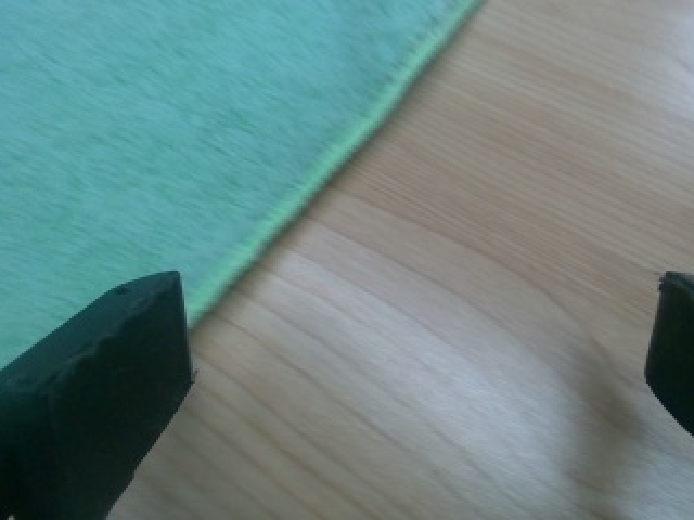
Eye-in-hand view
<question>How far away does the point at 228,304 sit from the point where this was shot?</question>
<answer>0.121 meters</answer>
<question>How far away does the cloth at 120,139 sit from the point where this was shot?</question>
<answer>0.150 meters</answer>
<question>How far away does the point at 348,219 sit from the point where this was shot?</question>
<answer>0.129 meters</answer>
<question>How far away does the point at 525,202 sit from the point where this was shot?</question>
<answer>0.127 meters</answer>
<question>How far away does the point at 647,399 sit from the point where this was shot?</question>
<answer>0.101 meters</answer>
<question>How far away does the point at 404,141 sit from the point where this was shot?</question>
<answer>0.141 meters</answer>
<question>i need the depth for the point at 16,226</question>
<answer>0.138 meters</answer>
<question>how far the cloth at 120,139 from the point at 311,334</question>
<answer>0.090 meters</answer>
